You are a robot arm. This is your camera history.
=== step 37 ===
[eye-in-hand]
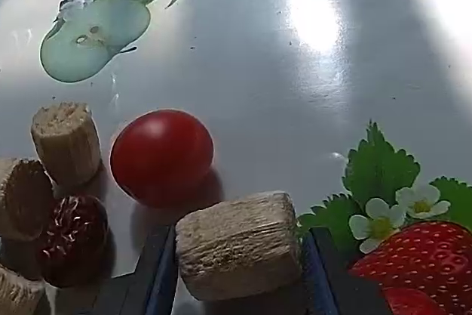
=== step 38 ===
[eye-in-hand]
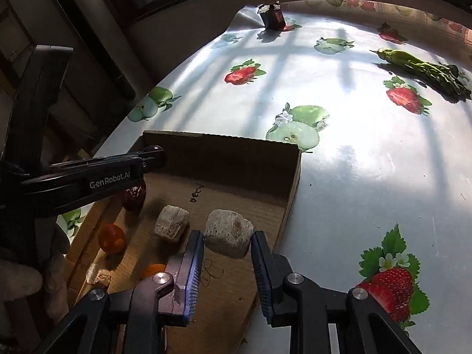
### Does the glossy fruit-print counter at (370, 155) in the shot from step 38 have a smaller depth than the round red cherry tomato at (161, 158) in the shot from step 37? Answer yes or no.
No.

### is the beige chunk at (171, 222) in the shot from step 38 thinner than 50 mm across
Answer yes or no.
Yes.

